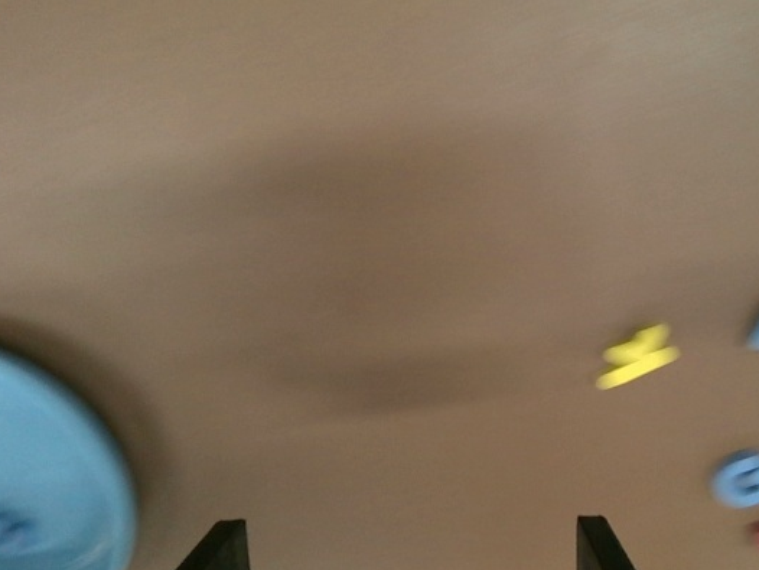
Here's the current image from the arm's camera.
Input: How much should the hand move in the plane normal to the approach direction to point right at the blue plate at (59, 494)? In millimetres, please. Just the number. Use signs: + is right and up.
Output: (-221, -61)
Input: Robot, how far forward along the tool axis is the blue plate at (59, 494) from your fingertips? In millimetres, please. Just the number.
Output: 164
